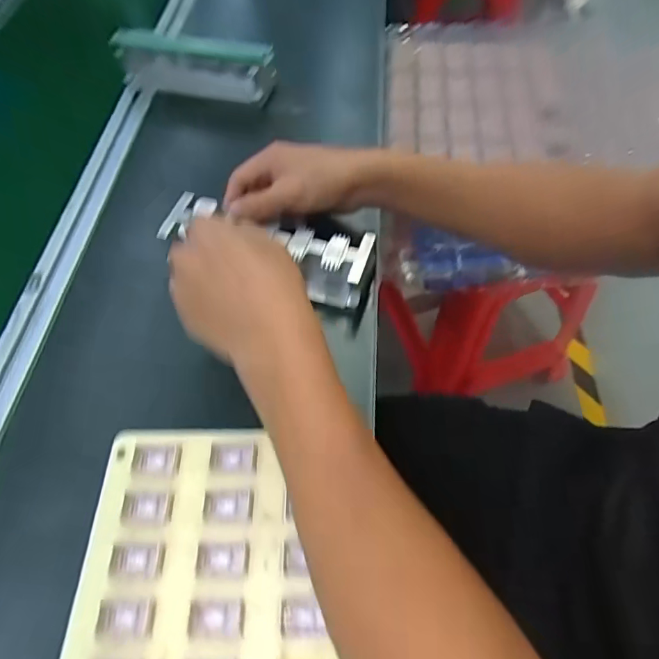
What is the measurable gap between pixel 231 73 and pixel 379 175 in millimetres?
302

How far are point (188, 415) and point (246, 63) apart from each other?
1.429 feet

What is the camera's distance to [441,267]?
67.0 cm

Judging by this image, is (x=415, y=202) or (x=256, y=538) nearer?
(x=256, y=538)

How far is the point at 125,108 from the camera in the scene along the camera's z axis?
1.902ft

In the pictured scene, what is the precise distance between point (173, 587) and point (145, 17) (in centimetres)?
127.4

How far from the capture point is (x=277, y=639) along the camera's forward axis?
0.271 m

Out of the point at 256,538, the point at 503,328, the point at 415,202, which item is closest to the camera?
the point at 256,538

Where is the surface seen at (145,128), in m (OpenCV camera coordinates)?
(-0.244, -0.267, 0.614)

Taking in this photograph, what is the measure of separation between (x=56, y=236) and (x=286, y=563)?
39.9 centimetres

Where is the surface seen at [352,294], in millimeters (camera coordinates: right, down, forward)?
(20, -31, 407)

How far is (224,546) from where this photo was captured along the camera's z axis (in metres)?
0.299

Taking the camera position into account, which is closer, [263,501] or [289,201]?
[263,501]

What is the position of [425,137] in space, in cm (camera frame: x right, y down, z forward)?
(13.3, -26.8, 64.5)

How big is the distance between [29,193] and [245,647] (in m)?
0.823

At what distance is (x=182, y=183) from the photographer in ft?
2.273

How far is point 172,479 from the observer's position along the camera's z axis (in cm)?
32.3

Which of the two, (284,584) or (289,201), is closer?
(284,584)

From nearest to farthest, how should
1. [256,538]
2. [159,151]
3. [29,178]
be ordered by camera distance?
[256,538] → [159,151] → [29,178]

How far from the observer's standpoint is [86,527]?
1.123 feet

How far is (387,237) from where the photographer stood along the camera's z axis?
2.113 feet

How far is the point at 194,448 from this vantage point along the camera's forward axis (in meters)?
0.331
